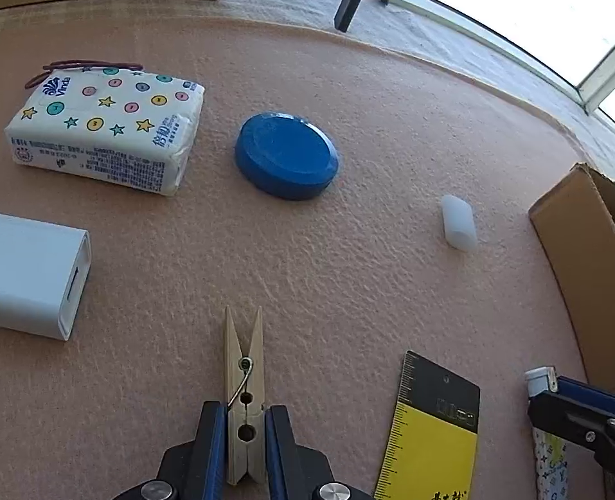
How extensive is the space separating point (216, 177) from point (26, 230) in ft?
0.291

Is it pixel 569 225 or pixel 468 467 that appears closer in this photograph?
pixel 468 467

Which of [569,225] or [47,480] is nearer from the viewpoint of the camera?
[47,480]

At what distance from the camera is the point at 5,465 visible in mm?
82

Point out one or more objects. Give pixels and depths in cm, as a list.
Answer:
- wooden clothespin [244, 406]: 11.8 cm
- pink tabletop [371, 271]: 18.0 cm

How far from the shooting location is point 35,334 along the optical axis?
0.108 m

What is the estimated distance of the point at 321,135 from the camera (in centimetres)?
19.8

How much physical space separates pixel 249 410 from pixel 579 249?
25.1 centimetres

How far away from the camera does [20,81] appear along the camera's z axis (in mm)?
165

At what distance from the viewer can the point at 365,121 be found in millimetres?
247

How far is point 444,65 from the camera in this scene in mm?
386

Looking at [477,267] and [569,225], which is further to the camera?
[569,225]

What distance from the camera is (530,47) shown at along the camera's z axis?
65.7 cm

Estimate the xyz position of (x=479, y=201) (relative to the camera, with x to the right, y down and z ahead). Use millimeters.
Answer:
(119, -36, 255)

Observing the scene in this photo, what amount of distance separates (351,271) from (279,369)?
5.8 centimetres

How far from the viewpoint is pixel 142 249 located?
141 millimetres

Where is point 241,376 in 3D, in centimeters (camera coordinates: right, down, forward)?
(-2.1, 4.1, 12.4)

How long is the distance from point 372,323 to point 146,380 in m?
0.094
